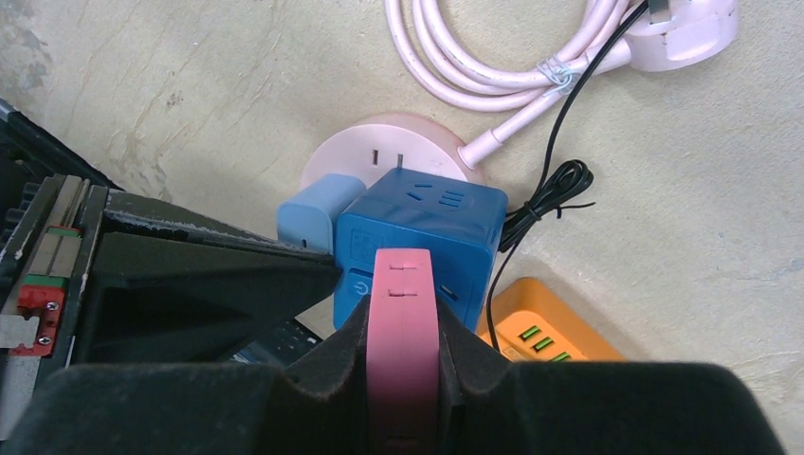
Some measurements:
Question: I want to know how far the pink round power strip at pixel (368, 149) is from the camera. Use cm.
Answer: 19.8

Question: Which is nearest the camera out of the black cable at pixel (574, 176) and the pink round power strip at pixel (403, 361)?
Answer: pink round power strip

